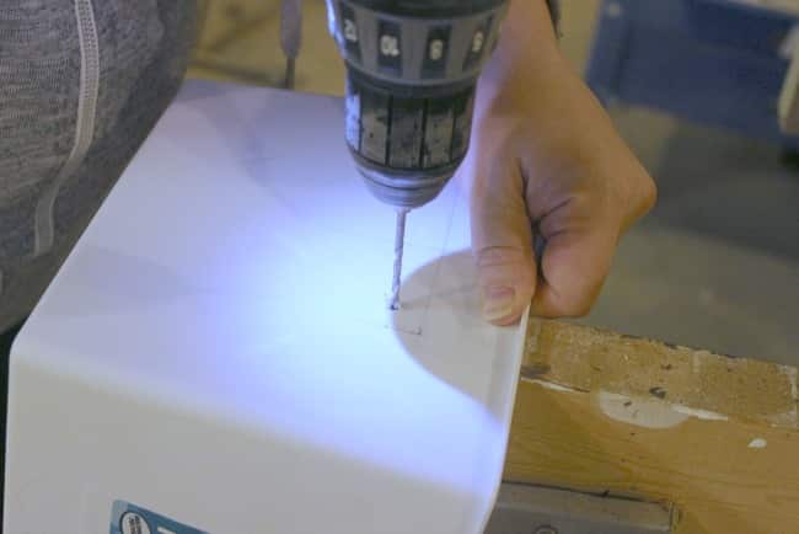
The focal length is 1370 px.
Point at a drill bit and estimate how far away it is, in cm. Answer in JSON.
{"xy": [397, 259], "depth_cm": 54.7}
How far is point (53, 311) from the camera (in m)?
0.538
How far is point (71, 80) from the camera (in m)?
0.563
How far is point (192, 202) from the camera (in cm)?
59.2
